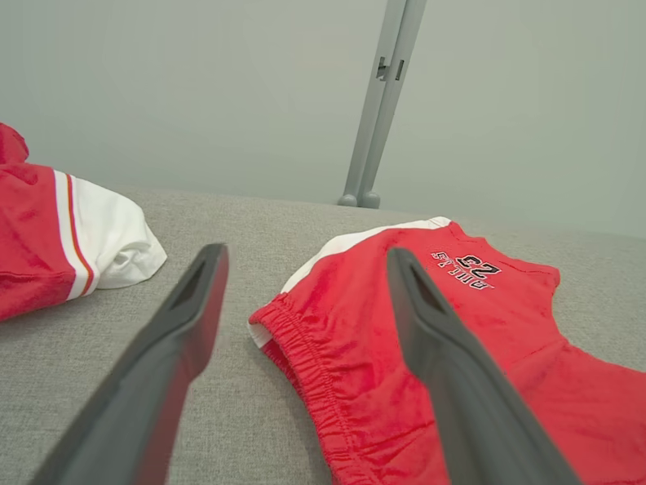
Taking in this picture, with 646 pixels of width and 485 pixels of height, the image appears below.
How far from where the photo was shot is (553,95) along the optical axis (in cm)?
77.3

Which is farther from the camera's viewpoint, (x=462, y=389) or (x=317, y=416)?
(x=317, y=416)

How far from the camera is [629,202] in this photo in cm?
96.9

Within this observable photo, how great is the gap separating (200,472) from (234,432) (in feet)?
0.081

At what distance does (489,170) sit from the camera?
0.838m

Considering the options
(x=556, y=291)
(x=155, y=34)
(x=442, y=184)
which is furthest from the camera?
(x=442, y=184)

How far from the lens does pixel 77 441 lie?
0.056 meters

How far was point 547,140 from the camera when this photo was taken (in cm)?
82.5

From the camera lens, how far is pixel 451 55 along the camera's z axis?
0.694m

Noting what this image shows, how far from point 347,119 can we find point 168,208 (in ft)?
1.389

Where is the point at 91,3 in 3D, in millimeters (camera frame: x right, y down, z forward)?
(-330, -343, 532)

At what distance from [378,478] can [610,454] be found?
0.154 meters

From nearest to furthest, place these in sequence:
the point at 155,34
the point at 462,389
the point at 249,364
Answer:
the point at 462,389, the point at 249,364, the point at 155,34

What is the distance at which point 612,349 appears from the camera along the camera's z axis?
325mm

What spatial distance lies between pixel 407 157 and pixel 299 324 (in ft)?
2.038

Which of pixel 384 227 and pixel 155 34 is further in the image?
pixel 155 34

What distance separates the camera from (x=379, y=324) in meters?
0.275

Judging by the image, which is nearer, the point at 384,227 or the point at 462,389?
the point at 462,389

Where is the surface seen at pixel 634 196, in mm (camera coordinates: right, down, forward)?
(729, -108, 961)

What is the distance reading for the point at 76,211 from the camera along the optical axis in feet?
0.860

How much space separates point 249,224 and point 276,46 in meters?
0.377

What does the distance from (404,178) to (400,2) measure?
31.3 centimetres

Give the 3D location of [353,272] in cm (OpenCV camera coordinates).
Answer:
(2.2, 2.2, 29.4)
